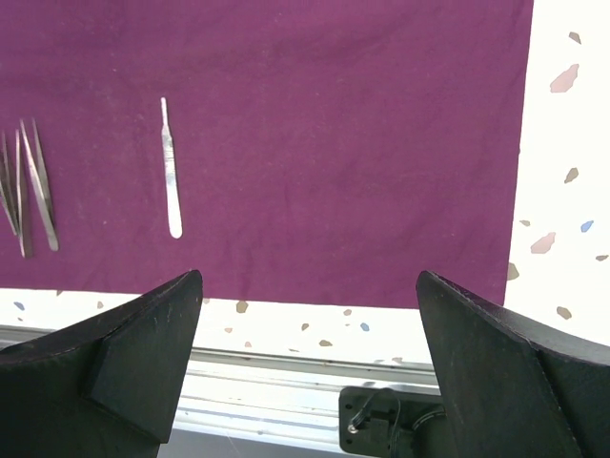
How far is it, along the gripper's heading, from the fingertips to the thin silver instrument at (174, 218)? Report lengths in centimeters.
15.3 cm
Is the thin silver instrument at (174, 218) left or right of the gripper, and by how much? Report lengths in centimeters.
left 12.8 cm
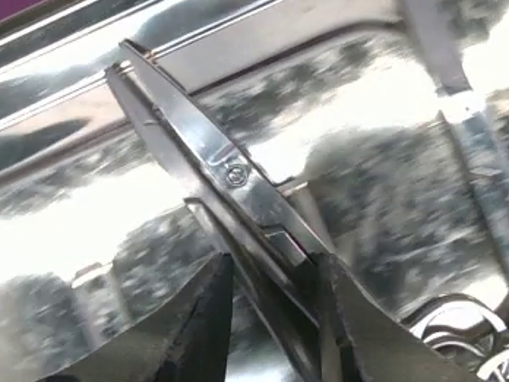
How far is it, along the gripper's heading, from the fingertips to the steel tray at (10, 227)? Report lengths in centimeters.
1.5 cm
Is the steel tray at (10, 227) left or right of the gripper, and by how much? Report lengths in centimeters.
left 7.7 cm
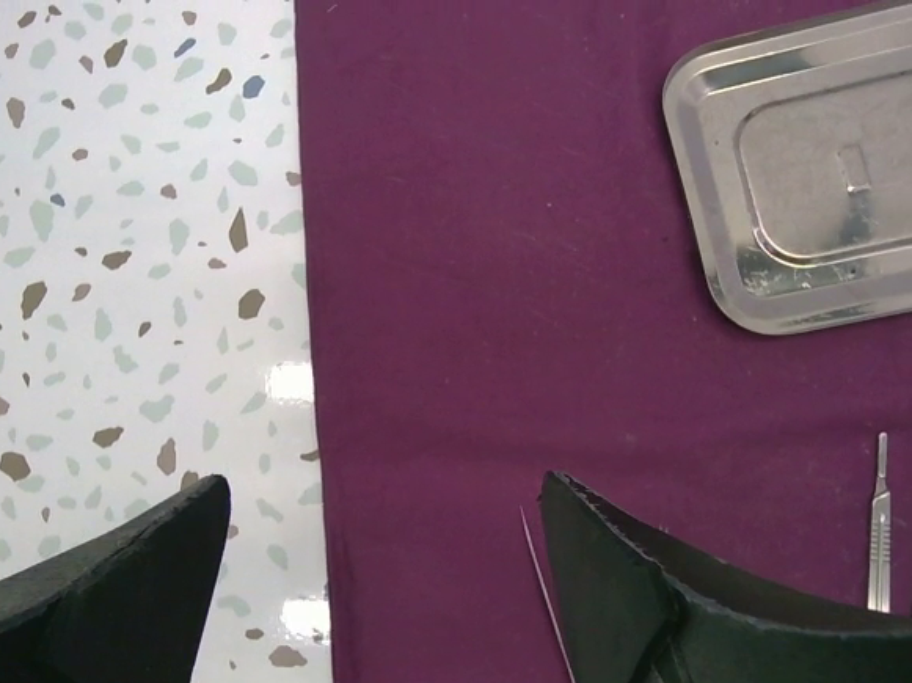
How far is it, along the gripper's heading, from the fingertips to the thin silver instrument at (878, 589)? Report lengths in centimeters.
4.4 cm
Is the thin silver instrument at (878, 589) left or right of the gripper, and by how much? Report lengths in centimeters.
right 24.1 cm
